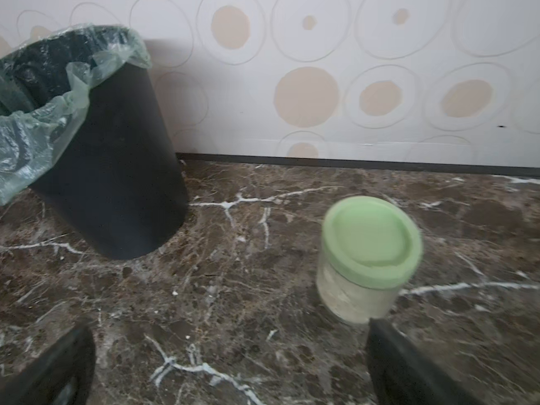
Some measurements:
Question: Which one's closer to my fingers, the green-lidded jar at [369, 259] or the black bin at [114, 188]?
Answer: The green-lidded jar

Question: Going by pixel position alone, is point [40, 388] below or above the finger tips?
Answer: Below

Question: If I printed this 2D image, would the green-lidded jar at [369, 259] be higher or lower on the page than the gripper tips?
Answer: Higher

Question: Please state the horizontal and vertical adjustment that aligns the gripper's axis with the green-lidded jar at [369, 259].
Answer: 4.6 inches right, then 2.9 inches down

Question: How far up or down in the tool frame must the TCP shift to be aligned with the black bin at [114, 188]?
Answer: 2.8 inches down

